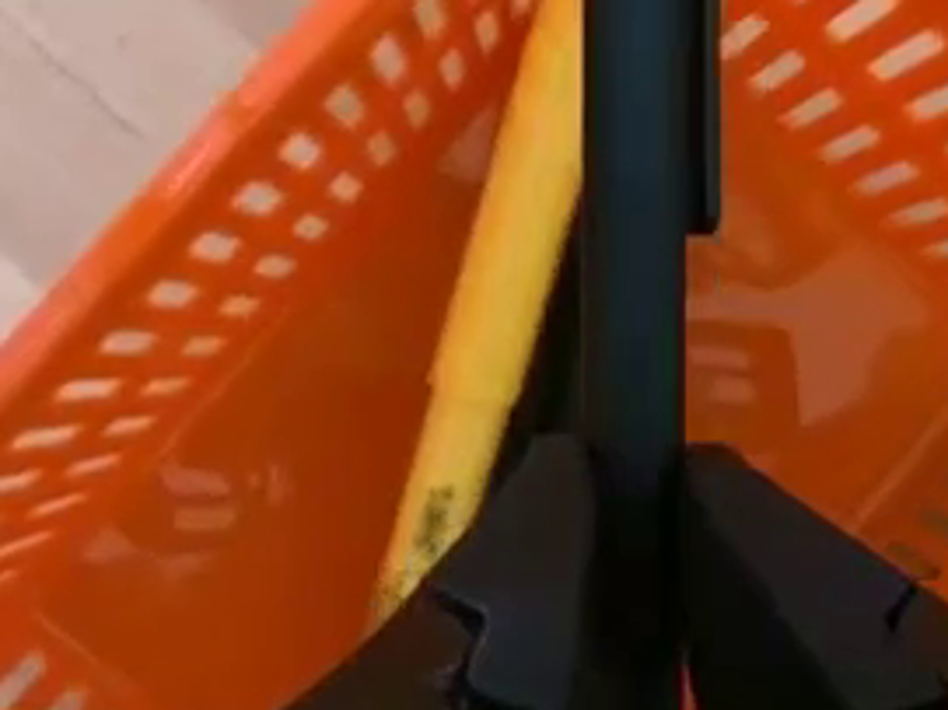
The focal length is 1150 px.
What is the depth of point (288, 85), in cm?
10.3
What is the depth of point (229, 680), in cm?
16.1
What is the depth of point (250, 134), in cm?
10.4
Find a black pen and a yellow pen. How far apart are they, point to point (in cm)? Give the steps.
Black pen: at (634, 183), depth ≈ 9.9 cm
Yellow pen: at (480, 323), depth ≈ 12.4 cm
Gap across the image ≈ 1.9 cm
Depth gap = 12.4 - 9.9 = 2.5 cm
Distance = √(gap across the image² + depth gap²) = √(1.9² + 2.5²) = 3.1 cm
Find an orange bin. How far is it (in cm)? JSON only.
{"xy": [897, 323], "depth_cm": 16.8}
